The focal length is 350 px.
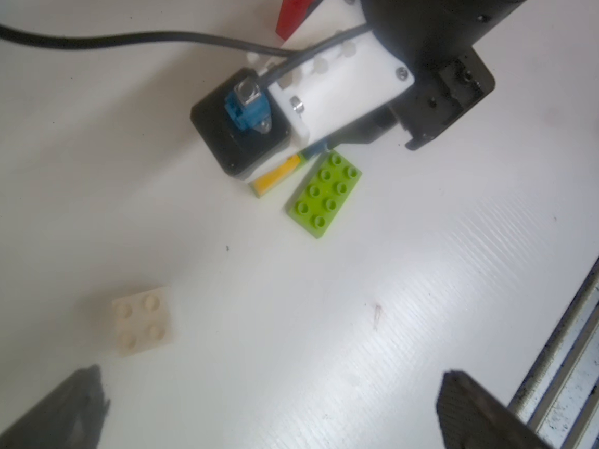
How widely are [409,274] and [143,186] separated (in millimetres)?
217

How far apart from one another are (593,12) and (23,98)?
1.867 ft

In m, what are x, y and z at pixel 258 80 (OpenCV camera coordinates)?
(-0.016, -0.052, 0.129)

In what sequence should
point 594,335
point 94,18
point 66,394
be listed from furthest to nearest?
point 594,335 → point 94,18 → point 66,394

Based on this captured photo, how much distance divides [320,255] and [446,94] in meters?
0.143

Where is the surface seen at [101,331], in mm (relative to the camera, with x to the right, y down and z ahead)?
(-133, 66, 230)

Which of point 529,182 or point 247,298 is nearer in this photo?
point 247,298

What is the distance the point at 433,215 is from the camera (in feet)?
1.000

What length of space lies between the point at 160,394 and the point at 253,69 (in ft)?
0.670

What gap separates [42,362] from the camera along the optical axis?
22.0 cm

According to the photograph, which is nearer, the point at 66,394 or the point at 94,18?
the point at 66,394

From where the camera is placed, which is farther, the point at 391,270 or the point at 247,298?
the point at 391,270

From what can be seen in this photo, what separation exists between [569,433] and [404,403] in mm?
135

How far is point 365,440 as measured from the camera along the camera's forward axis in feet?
0.863

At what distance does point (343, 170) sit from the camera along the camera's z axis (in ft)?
0.925

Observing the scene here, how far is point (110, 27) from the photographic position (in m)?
0.262

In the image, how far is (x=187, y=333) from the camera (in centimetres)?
24.4

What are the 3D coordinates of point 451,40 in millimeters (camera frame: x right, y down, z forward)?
(65, -75, 150)

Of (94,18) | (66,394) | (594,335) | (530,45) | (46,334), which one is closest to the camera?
(66,394)

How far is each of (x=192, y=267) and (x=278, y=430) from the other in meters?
0.119

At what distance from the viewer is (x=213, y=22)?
0.932 ft

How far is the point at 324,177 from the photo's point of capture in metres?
0.278

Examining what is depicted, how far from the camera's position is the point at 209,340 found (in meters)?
0.247
